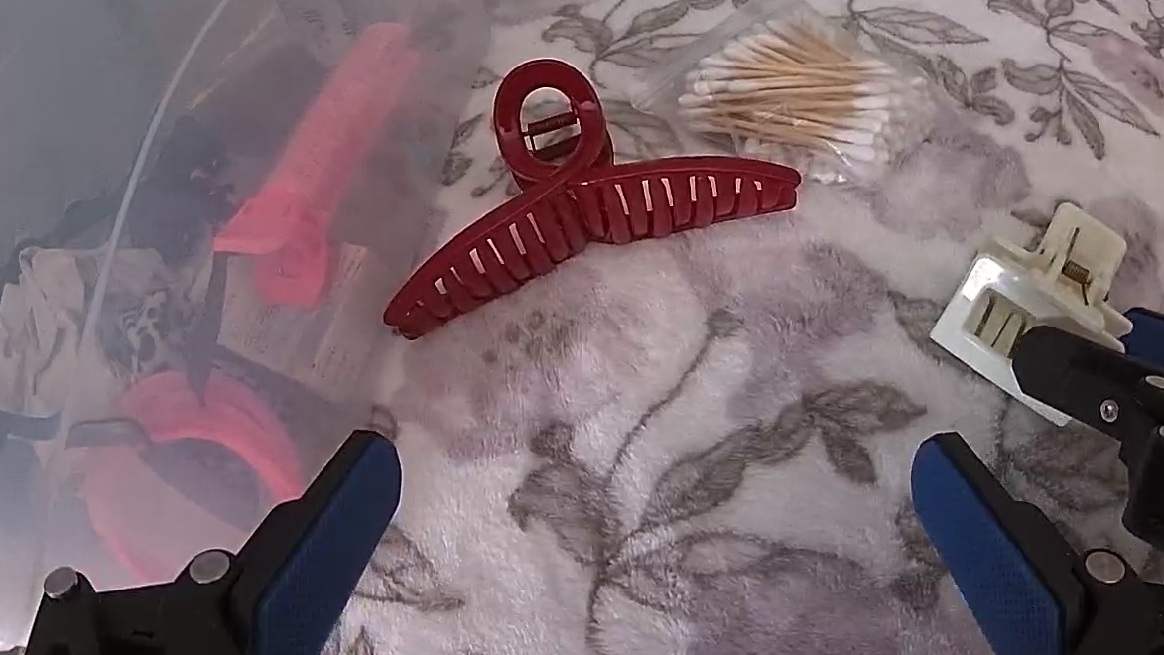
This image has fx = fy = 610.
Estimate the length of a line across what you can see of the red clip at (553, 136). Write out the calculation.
True size ≈ 5.9 cm
Opposite edges: (528, 62), (590, 241)
Apparent size = √((590 - 528)² + (241 - 62)²) = 189 px
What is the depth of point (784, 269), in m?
0.18
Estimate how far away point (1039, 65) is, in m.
0.22
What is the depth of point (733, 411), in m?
0.16
